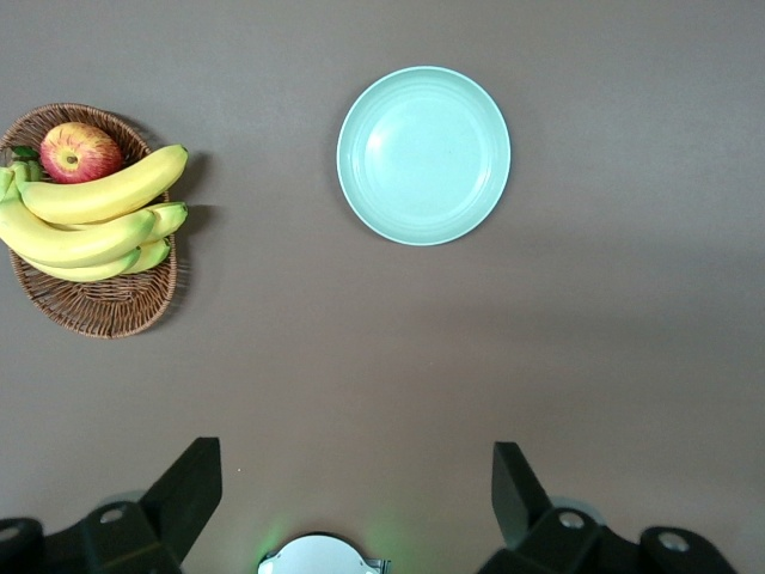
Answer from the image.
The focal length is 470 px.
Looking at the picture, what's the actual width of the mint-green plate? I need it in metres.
Approximately 0.197 m.

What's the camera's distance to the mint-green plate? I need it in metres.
Approximately 0.546 m.

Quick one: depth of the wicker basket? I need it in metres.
Approximately 0.597 m.

